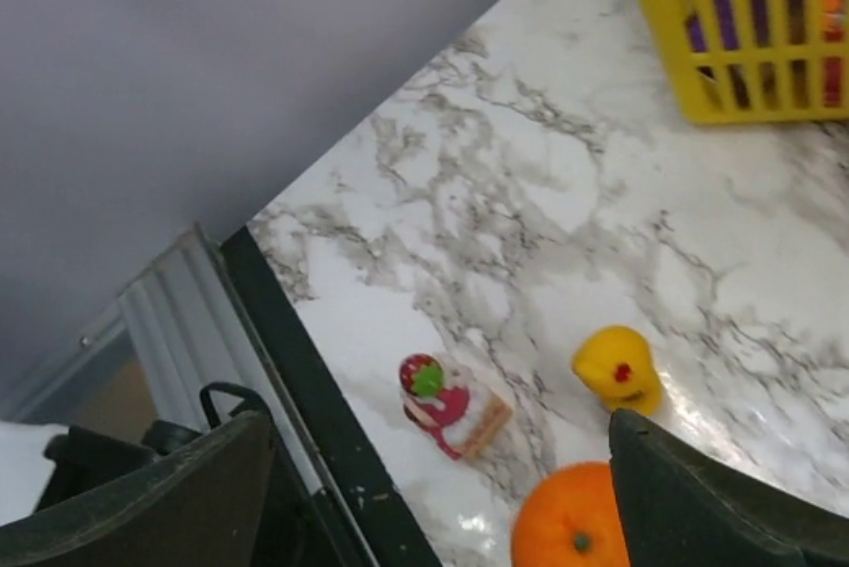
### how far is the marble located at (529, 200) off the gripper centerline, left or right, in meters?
0.051 meters to the right.

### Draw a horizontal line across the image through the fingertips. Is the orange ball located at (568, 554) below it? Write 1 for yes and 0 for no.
1.

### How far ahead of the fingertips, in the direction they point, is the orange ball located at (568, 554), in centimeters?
1.6 centimeters.

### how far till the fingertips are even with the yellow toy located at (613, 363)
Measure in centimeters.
9.7 centimeters.

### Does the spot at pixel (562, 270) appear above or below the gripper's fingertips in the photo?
Above.

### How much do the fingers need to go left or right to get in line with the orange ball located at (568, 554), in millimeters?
47 millimeters to the right.

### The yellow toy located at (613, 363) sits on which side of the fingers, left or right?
Right.

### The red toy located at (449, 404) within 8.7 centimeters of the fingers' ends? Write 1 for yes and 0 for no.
0

